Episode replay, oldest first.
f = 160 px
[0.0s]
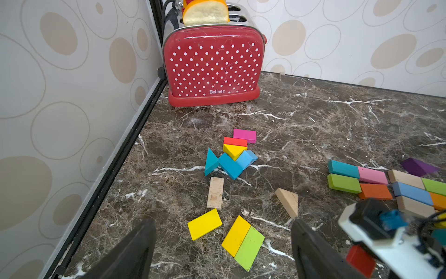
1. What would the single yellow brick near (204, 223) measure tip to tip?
6.0 cm
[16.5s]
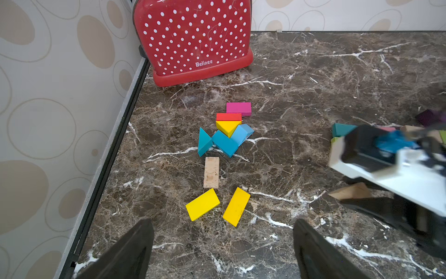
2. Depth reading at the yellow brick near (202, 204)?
29.5 cm
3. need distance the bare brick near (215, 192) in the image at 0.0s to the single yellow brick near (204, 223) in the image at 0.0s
5.9 cm
